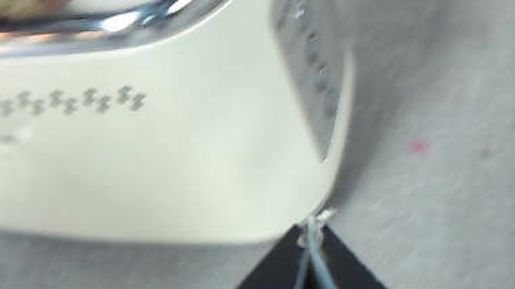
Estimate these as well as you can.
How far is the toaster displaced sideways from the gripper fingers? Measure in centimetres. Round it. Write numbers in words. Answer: five centimetres left
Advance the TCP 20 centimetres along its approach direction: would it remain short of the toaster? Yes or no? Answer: no
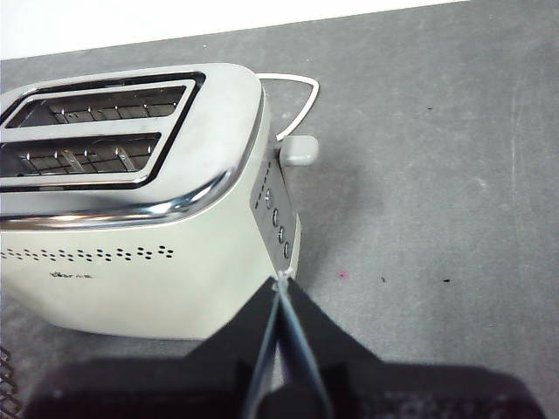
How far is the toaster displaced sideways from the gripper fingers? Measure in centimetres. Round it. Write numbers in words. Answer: seven centimetres left
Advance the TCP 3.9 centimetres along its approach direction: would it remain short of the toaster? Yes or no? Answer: yes
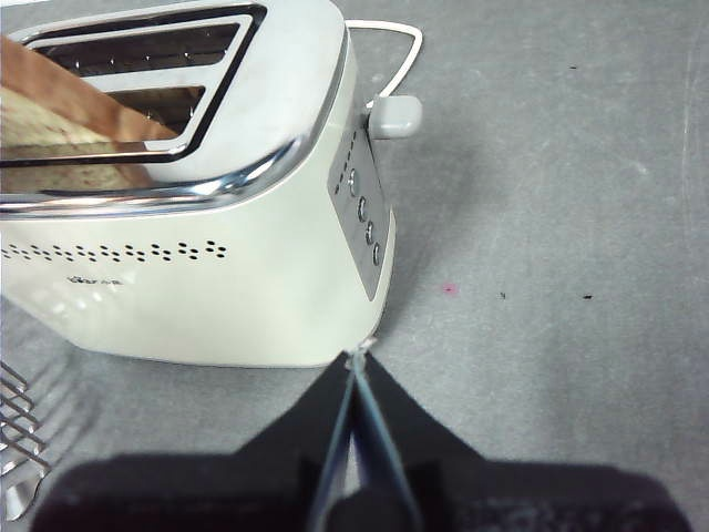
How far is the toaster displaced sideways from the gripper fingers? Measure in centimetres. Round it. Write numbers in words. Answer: six centimetres left
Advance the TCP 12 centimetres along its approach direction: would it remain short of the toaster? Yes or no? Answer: no
